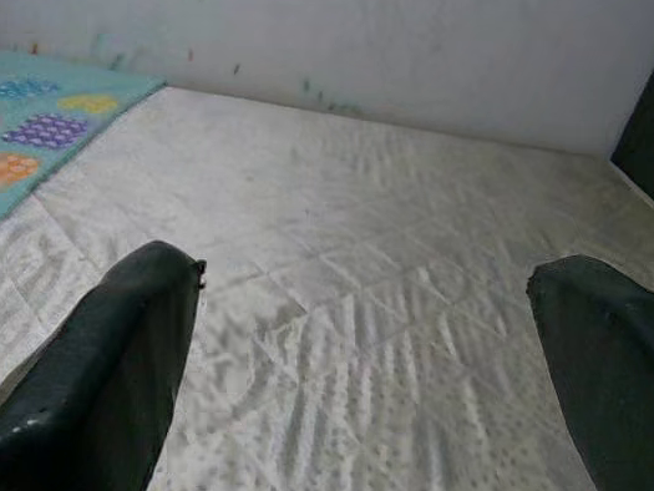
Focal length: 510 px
From the lens, the point at column 404, row 477 is about 19 inches away.
The picture puts the point at column 18, row 238 at a depth of 27 inches.
Of the point at column 92, row 325 and the point at column 653, row 85, the camera is farther from the point at column 653, row 85.
Behind the point at column 477, row 269, at a greater camera distance, sits the point at column 319, row 80, by 18 inches.
The picture puts the point at column 478, row 158 at a depth of 47 inches.
